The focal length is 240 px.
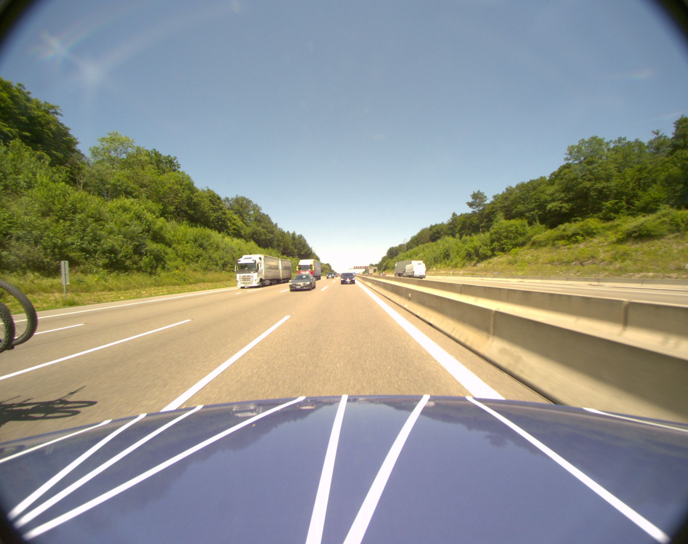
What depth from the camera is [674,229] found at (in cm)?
2678

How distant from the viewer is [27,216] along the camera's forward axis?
60.0 feet

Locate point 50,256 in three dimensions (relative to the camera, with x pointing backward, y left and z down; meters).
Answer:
(-17.71, 21.59, -1.35)

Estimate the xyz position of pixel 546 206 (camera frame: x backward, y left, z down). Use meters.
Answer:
(-61.10, -50.74, -17.19)

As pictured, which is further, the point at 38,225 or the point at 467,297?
the point at 38,225

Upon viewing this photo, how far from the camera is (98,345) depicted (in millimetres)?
6221

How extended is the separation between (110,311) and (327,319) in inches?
497

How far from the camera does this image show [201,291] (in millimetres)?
26438

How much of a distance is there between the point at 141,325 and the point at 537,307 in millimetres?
12467

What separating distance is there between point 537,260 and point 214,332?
2024 inches

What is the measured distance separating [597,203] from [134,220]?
79.6 metres

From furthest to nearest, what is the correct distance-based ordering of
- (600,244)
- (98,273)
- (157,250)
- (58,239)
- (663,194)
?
(663,194), (600,244), (157,250), (98,273), (58,239)

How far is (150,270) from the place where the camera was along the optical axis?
2593cm

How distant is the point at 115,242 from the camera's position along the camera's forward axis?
24099 millimetres

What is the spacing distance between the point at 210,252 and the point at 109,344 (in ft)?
130

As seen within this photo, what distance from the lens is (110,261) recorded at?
22.1 meters

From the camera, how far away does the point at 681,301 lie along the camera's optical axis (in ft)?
40.1

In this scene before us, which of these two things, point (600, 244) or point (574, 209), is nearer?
point (600, 244)

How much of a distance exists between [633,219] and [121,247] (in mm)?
61865

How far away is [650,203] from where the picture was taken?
37583mm

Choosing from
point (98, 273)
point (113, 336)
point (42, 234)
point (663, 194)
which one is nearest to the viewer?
point (113, 336)

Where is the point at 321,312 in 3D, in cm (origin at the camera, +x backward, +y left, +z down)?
(-998, 99, 156)
